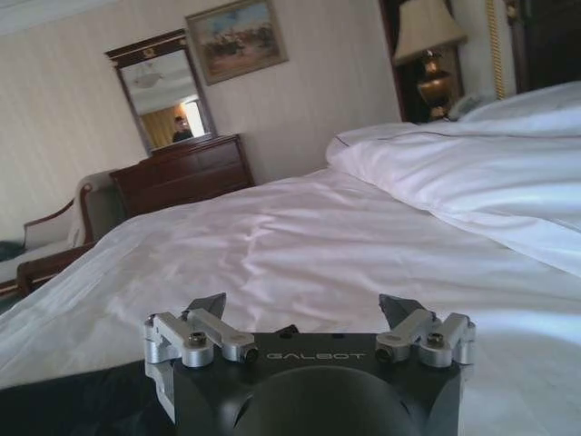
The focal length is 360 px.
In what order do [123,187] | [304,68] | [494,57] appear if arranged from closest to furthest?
[494,57], [123,187], [304,68]

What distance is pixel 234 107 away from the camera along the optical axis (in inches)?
134.75

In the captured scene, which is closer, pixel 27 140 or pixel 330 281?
pixel 330 281

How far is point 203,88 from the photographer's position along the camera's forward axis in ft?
10.995

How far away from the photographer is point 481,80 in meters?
2.141

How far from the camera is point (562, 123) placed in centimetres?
55.4

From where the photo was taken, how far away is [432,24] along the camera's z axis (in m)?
2.027

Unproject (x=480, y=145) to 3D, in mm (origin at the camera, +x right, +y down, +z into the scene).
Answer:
(320, -124, 583)

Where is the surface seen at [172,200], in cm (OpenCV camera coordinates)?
(-100.6, -18.1, 311.1)

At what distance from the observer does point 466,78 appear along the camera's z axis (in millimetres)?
2294

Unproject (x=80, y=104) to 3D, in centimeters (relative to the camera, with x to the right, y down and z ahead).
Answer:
(-194.5, -110.3, 331.8)

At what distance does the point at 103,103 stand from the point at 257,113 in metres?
1.456

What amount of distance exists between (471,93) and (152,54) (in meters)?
2.671

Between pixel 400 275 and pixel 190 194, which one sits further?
pixel 190 194

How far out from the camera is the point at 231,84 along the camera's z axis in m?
3.369

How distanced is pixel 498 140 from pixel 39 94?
3926 millimetres

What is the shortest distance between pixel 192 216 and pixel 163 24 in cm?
268.9

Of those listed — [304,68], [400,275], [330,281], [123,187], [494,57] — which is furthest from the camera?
[304,68]

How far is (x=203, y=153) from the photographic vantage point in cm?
304.8

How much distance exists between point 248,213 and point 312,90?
265.8 centimetres

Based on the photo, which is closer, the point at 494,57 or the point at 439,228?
the point at 439,228

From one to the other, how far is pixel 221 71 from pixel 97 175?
4.799 ft

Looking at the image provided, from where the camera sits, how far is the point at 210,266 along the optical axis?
746mm
